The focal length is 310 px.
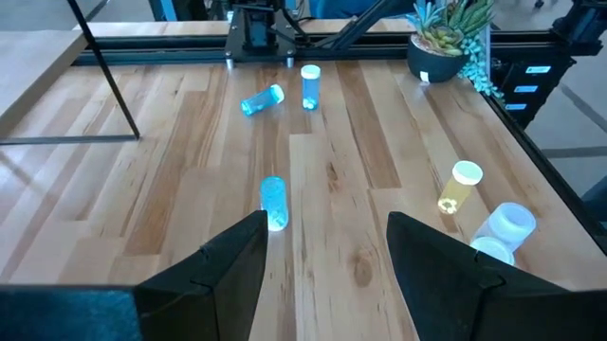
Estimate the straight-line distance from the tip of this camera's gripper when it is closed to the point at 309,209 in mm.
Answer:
231

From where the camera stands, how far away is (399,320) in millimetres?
262

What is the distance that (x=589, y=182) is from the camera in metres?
1.474

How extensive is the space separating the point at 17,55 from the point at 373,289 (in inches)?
15.05

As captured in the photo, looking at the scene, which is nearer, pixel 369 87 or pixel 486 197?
pixel 486 197

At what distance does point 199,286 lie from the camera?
0.057 metres

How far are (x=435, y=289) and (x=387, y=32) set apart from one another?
61.3 centimetres

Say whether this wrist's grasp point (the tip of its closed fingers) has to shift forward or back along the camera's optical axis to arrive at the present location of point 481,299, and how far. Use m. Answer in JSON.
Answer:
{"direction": "back", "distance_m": 0.049}

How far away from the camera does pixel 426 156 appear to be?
1.303ft

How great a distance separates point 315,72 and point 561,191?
33.6cm

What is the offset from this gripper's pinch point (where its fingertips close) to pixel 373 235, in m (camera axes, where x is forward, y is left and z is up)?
(0.209, -0.060, -0.046)

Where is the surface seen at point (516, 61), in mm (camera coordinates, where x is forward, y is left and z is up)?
(575, -399, 212)

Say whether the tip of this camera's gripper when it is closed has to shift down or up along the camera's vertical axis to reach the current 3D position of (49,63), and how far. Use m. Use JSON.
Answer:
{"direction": "up", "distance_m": 0.114}

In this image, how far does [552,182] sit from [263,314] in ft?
1.213

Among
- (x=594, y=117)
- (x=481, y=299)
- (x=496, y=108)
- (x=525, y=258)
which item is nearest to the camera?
(x=481, y=299)

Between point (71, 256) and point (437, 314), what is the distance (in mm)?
346

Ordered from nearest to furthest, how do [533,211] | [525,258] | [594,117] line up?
[525,258]
[533,211]
[594,117]

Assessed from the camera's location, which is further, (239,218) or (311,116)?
(311,116)

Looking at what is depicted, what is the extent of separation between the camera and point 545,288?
59mm

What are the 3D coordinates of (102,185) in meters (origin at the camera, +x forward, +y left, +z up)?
(0.359, 0.239, -0.014)

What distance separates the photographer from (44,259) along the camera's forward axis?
0.970 feet

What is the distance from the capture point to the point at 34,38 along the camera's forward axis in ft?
0.963

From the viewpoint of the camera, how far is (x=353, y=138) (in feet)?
1.378

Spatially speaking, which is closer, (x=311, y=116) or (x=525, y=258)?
(x=525, y=258)

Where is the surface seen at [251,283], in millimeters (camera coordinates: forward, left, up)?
(83, 15, -30)

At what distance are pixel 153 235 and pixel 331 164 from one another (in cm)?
21.6

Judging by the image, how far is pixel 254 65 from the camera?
1.788 feet
